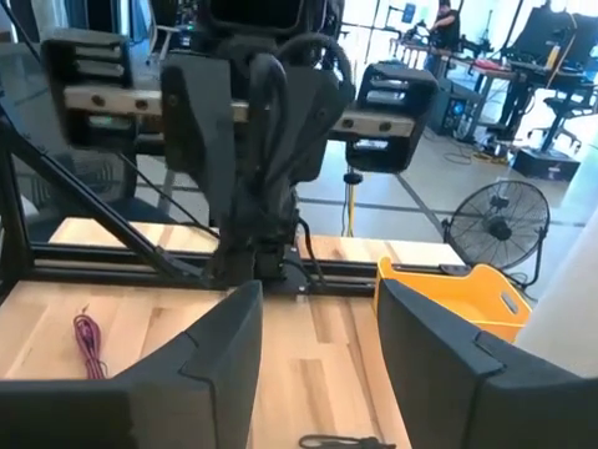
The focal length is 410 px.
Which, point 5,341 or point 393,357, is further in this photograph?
point 5,341

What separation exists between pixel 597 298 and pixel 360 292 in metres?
0.51

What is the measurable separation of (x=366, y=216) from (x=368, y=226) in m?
0.15

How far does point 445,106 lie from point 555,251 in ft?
8.19

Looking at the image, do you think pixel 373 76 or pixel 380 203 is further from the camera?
pixel 380 203

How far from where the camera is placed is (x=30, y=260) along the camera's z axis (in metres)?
0.56

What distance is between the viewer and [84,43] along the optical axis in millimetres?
181

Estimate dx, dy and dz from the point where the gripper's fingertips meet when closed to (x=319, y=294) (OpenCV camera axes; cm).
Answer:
(2.6, 9.5, 54.0)

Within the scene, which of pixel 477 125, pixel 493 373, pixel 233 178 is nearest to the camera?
pixel 493 373

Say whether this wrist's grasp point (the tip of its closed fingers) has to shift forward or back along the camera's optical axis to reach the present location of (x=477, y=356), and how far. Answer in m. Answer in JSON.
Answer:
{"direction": "back", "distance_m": 0.043}

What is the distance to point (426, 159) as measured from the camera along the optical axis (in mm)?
4117

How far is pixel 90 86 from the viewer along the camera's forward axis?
0.19 m

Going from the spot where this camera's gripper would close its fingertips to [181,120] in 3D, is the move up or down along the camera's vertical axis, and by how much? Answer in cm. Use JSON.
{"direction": "up", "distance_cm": 6.6}

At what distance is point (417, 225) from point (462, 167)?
5.111ft

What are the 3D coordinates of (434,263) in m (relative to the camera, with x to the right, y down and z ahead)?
(0.259, 0.075, 0.778)

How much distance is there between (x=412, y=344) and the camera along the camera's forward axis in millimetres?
85

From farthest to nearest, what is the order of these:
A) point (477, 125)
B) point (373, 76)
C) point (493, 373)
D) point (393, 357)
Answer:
point (477, 125)
point (373, 76)
point (393, 357)
point (493, 373)

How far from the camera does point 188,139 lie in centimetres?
17.8

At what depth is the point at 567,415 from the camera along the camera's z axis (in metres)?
0.05

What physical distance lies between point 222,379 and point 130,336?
1.685 ft

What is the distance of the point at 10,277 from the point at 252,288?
607mm

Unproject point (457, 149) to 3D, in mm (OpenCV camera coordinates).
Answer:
(1796, -854, 4598)

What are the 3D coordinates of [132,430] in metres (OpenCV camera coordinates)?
(-0.015, 0.018, 0.035)

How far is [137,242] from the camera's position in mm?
562

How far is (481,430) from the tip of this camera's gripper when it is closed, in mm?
54

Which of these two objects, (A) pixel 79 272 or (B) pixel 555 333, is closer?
(B) pixel 555 333

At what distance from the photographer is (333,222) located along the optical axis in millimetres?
2673
